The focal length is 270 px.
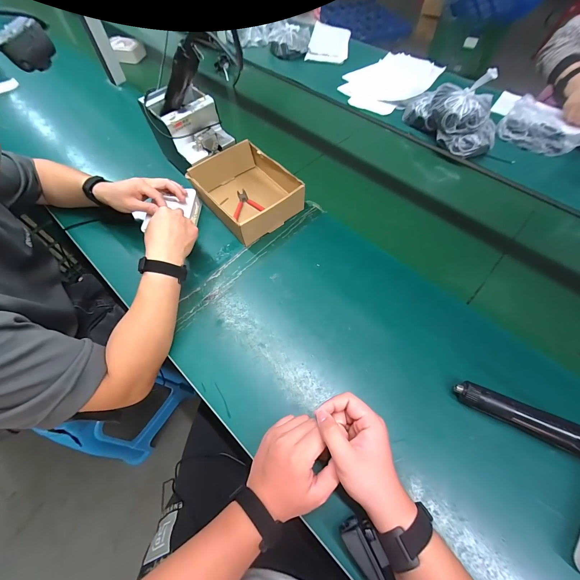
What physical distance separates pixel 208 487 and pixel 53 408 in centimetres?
28.4

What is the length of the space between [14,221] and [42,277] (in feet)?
0.375

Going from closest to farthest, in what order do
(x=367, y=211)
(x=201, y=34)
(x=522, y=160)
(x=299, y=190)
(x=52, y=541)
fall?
(x=299, y=190)
(x=367, y=211)
(x=522, y=160)
(x=52, y=541)
(x=201, y=34)

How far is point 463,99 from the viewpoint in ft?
2.306

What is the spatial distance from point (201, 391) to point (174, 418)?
2.423ft

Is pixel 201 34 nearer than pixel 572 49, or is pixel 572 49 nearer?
pixel 572 49

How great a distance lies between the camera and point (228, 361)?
1.554 ft

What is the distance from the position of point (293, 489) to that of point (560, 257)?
3.143 ft

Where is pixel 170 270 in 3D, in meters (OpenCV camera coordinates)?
(-0.202, -0.033, 0.462)

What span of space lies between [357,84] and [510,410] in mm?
1021

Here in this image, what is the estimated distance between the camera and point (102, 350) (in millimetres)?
432

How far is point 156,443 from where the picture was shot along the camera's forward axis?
3.351 feet

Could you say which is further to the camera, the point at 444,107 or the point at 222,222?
the point at 444,107

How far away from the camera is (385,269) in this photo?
0.533 m

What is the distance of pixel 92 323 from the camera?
1.989 feet

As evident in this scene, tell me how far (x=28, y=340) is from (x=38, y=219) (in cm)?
52.6

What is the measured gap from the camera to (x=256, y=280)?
55.2cm

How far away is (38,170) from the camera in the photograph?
58.7 centimetres

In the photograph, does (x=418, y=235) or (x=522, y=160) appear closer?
(x=418, y=235)

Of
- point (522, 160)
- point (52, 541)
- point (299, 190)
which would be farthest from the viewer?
point (52, 541)

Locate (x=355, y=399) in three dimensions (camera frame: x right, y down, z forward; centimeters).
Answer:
(8.8, 14.6, 36.4)

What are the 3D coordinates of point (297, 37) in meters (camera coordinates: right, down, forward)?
(0.027, -0.928, 1.005)

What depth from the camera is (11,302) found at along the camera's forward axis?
0.383 meters
